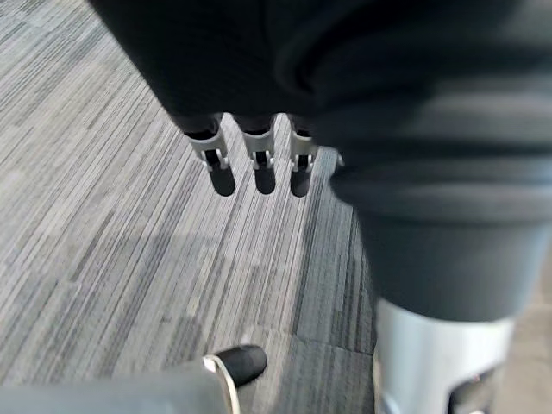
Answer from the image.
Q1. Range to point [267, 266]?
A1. Approximately 53.0 centimetres.

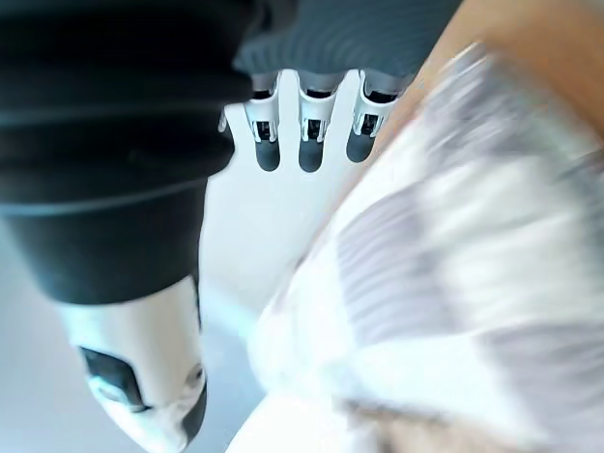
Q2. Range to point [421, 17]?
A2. Approximately 6.4 centimetres.

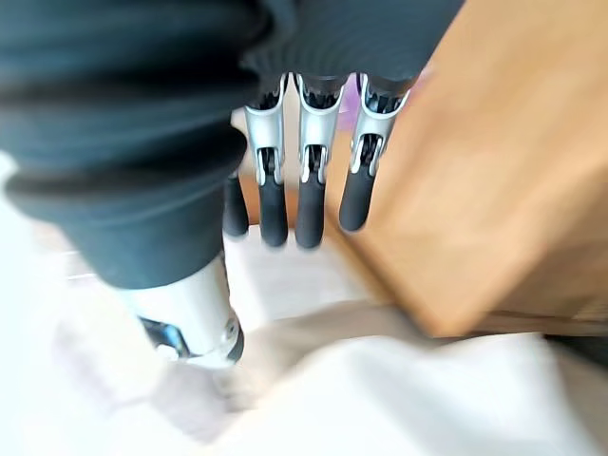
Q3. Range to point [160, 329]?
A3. Approximately 7.3 centimetres.

